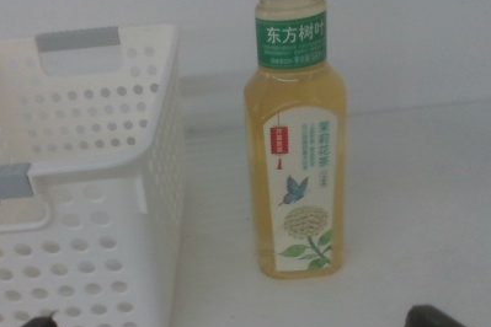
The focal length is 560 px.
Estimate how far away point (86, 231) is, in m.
0.279
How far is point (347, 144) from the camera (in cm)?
55.7
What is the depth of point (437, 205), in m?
0.445
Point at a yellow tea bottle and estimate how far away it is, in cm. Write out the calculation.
Position in the image: (295, 91)
Opposite edges: (248, 135), (345, 128)
Size in the image = sqrt((345 - 248)^2 + (135 - 128)^2) = 97 px
Actual size ≈ 5.7 cm
Depth = focal length * actual size / size in the image = 560 * 5.7 / 97 = 32.9 cm
